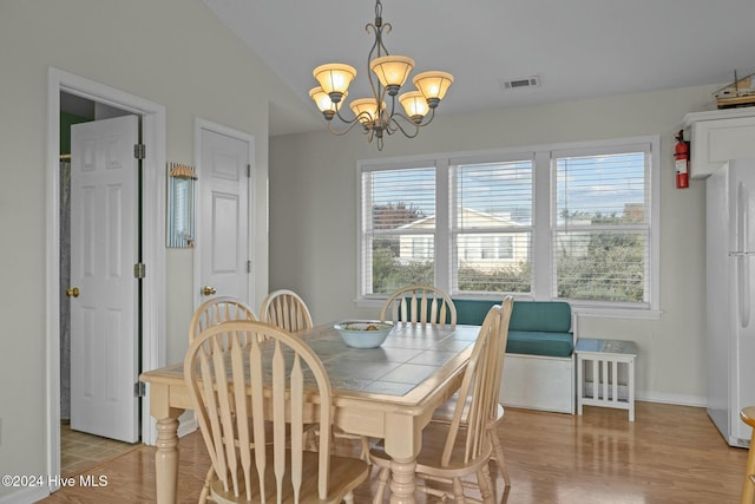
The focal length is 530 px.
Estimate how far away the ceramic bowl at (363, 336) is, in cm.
248.0
